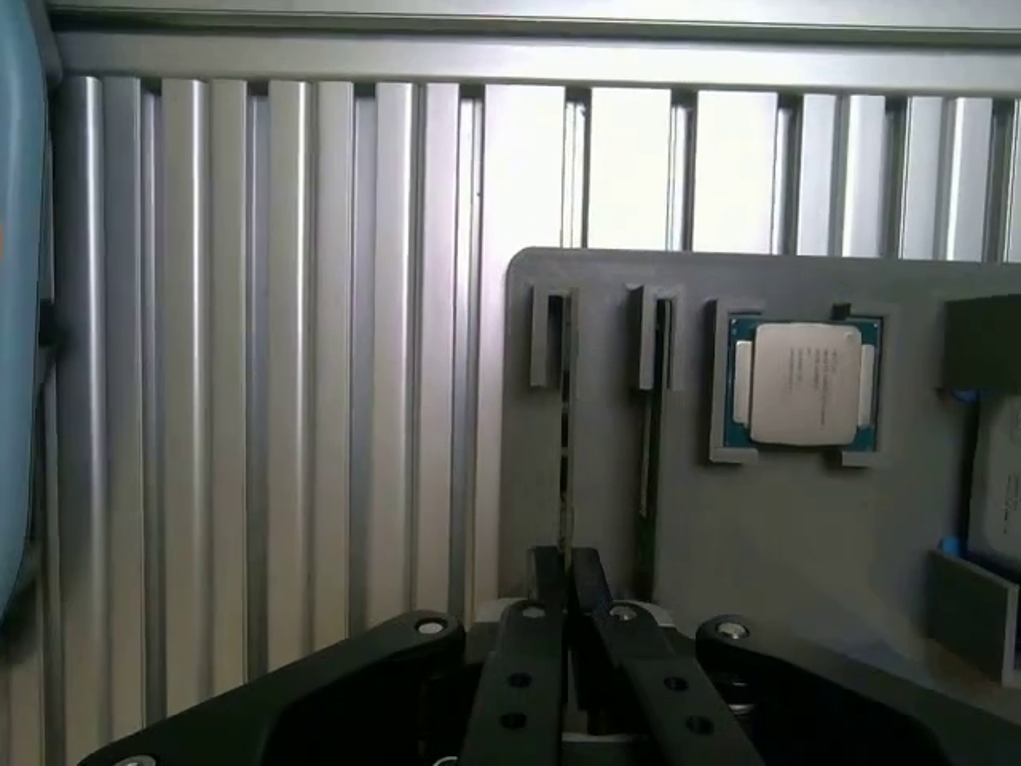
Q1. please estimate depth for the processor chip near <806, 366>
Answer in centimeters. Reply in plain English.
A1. From the viewpoint of this photo, the processor chip near <806, 366> is 21cm away.

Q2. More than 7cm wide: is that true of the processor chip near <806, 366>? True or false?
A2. false

